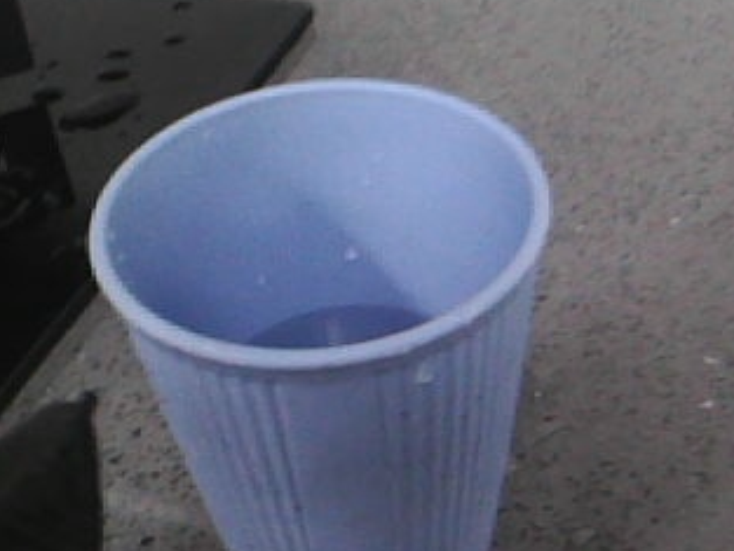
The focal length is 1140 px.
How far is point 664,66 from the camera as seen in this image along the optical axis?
0.428 meters

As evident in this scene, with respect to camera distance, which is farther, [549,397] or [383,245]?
[549,397]

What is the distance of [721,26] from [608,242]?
0.144 meters

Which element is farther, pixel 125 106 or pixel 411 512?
pixel 125 106

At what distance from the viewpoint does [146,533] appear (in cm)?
28.7

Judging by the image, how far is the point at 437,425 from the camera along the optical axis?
0.197 meters

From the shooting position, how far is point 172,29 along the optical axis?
0.460m

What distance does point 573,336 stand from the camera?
0.325m

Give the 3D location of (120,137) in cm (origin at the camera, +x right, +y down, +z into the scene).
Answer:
(-8.6, -4.9, 40.5)

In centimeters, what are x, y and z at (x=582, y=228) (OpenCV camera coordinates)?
(6.8, -1.5, 36.0)

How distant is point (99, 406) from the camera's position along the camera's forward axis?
0.319 metres

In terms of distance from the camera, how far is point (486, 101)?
1.373 feet

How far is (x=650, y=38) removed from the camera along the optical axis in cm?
44.4

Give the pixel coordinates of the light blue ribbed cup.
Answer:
(322, 352)

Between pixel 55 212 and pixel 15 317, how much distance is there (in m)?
0.047

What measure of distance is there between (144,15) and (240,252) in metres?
0.254

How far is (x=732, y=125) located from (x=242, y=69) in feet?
0.599

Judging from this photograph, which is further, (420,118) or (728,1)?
(728,1)
